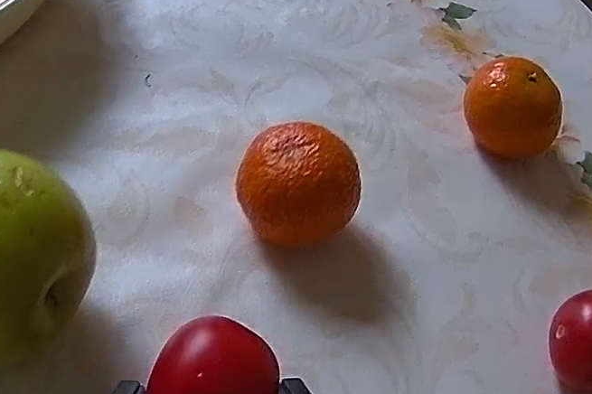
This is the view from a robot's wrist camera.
line length the orange at pixel <299, 182> to the small red tomato at pixel <213, 379>:
6 cm
width (the orange at pixel <299, 182>):
3 cm
the orange at pixel <299, 182>/the small red tomato at pixel <213, 379> closer to camera:
the small red tomato
